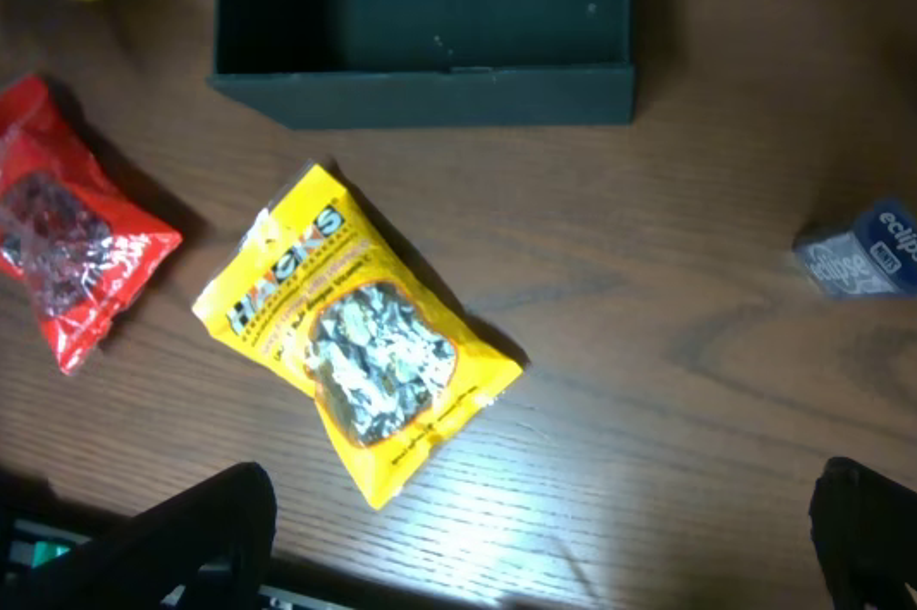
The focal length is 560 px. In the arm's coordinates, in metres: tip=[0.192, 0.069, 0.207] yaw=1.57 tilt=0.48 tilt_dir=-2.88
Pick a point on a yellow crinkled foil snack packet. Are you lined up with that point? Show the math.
Yellow crinkled foil snack packet: at (315, 303)
Spot straight below the gripper: (593, 375)
Gap right in the picture ≈ -0.146 m
Gap up in the picture ≈ 0.039 m
Picture right, in the arm's axes = (cos(yaw), sin(yaw)) = (cos(1.57), sin(1.57)) = (0.001, 1.000)
Picture up, in the arm's axes = (-sin(yaw), cos(yaw)) = (-1.000, 0.001)
Move = gap right * picture right + gap up * picture up = -0.146 * (0.001, 1.000) + 0.039 * (-1.000, 0.001) = (-0.039, -0.146) m
New position = tip + move = (0.192, 0.069) + (-0.039, -0.146) = (0.153, -0.077) m
Distance to move = sqrt((-0.039)^2 + (-0.146)^2) = 0.151 m
Lined up (within 0.02 m)? 0.151 >= 0.02, so no
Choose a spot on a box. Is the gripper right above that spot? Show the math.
Box: at (334, 59)
Spot straight below the gripper: (593, 375)
Gap right in the picture ≈ -0.152 m
Gap up in the picture ≈ 0.185 m
Picture right, in the arm's axes = (cos(yaw), sin(yaw)) = (cos(1.57), sin(1.57)) = (0.001, 1.000)
Picture up, in the arm's axes = (-sin(yaw), cos(yaw)) = (-1.000, 0.001)
Move = gap right * picture right + gap up * picture up = -0.152 * (0.001, 1.000) + 0.185 * (-1.000, 0.001) = (-0.185, -0.152) m
New position = tip + move = (0.192, 0.069) + (-0.185, -0.152) = (0.007, -0.083) m
Distance to move = sqrt((-0.185)^2 + (-0.152)^2) = 0.239 m
Lined up (within 0.02 m)? 0.239 >= 0.02, so no
